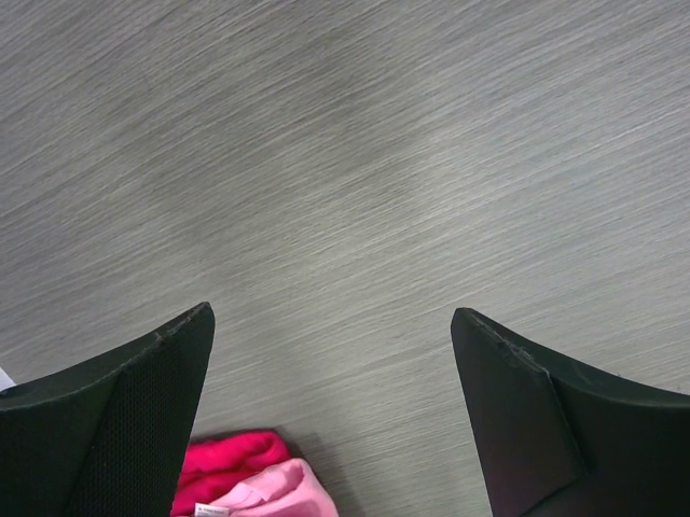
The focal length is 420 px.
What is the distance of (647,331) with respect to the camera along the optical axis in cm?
31.6

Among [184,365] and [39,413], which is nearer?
[39,413]

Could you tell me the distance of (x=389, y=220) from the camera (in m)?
0.30

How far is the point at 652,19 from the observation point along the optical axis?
23.9 centimetres

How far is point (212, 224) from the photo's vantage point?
30.7 cm

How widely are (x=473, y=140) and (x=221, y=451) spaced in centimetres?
33.5

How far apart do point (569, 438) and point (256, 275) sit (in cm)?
26.9

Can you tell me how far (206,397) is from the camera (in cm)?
37.1

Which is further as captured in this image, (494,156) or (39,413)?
(494,156)

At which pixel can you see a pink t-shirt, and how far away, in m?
[264,490], 0.355 m

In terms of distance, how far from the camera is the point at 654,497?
0.06 metres

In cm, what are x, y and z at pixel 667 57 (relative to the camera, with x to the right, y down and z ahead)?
(18.9, -11.9, 24.6)

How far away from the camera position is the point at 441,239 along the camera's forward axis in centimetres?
29.9

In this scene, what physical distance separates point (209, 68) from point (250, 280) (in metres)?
0.15

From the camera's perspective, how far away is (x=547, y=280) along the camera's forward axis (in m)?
0.31

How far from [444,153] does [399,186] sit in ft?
0.12

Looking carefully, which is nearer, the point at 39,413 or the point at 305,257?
the point at 39,413

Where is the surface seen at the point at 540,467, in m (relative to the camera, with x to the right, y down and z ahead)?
(0.040, 0.043, 0.086)
